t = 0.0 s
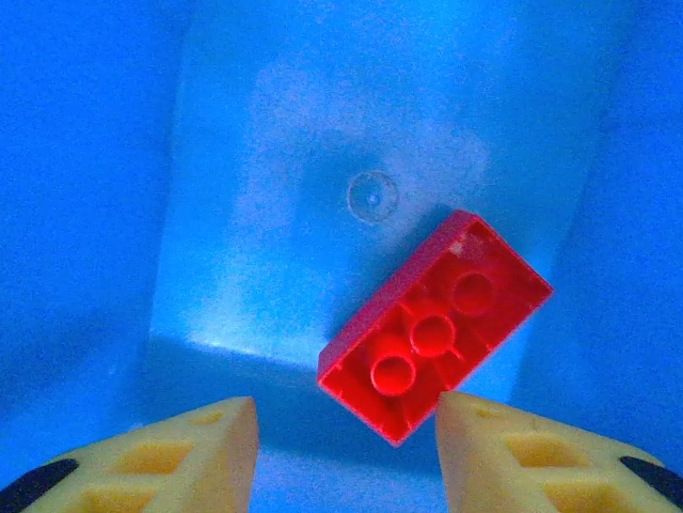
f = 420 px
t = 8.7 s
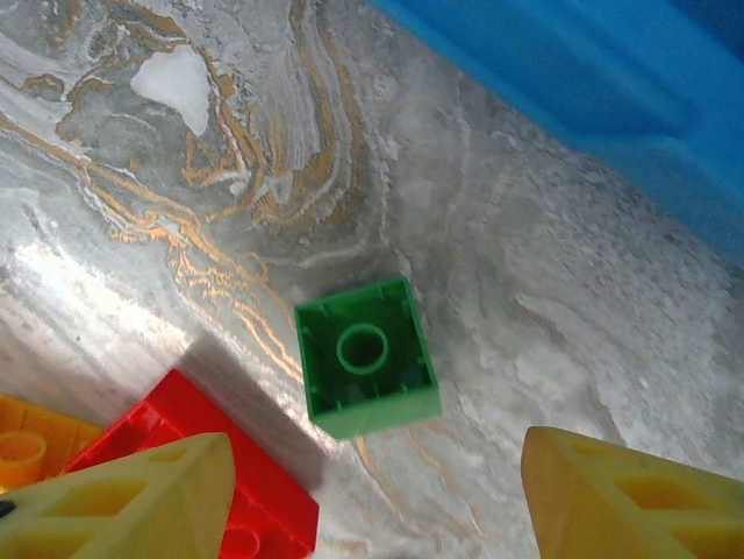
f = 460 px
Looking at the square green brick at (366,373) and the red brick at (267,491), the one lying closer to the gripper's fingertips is the square green brick.
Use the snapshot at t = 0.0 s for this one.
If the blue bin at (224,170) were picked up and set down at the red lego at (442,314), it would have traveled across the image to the right.
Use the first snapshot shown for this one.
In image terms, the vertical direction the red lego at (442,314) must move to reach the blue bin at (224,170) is up.
